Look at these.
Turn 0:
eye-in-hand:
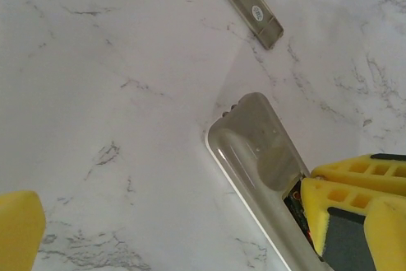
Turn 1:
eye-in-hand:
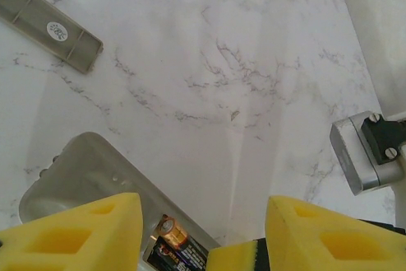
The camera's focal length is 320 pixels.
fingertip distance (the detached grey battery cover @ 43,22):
0.130 metres.
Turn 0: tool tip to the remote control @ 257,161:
0.089 metres.
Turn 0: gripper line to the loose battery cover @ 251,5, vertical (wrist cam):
Up by 0.027 metres.
